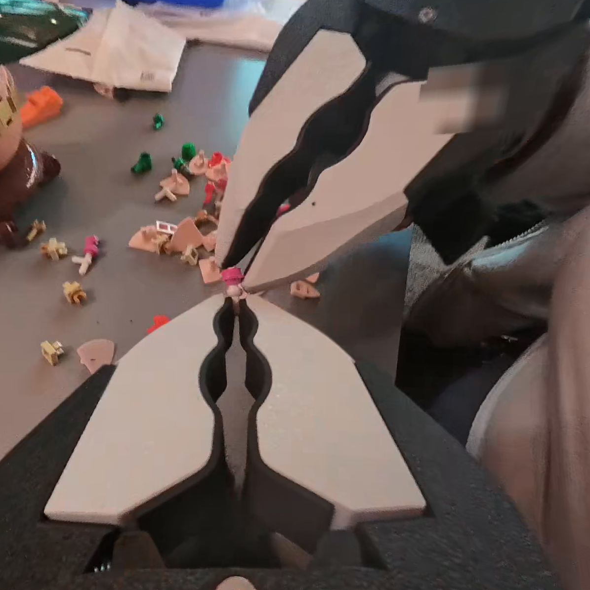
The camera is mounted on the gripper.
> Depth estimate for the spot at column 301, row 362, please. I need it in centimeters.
9.6 centimeters.
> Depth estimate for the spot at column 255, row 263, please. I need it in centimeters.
12.8 centimeters.
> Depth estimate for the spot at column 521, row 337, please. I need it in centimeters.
31.4 centimeters.
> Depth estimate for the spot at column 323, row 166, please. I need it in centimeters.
15.9 centimeters.
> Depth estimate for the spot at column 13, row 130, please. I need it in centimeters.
18.5 centimeters.
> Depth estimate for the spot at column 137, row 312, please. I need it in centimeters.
19.1 centimeters.
